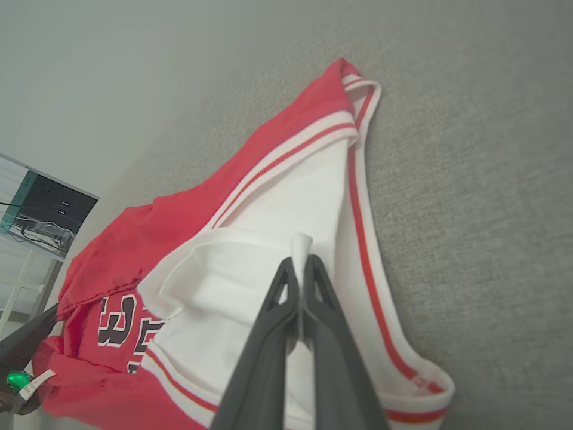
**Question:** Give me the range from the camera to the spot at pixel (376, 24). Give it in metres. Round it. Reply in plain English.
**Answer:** Roughly 0.20 m from the viewpoint.

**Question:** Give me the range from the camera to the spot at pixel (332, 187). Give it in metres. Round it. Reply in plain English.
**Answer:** Roughly 0.14 m from the viewpoint.

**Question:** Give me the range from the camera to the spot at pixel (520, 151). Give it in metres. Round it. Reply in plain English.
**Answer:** Roughly 0.10 m from the viewpoint.

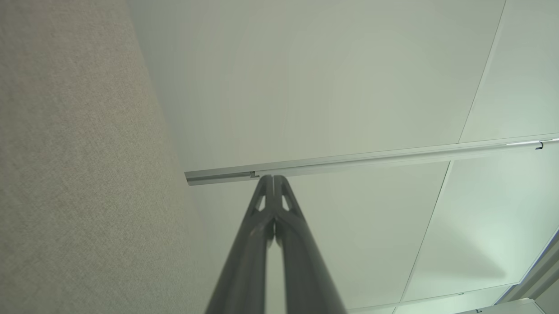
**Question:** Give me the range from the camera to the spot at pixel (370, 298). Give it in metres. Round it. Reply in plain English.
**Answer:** Roughly 1.34 m from the viewpoint.

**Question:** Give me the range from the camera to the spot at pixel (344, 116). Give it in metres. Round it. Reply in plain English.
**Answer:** Roughly 0.79 m from the viewpoint.

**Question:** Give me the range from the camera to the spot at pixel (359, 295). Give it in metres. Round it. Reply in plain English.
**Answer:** Roughly 1.31 m from the viewpoint.

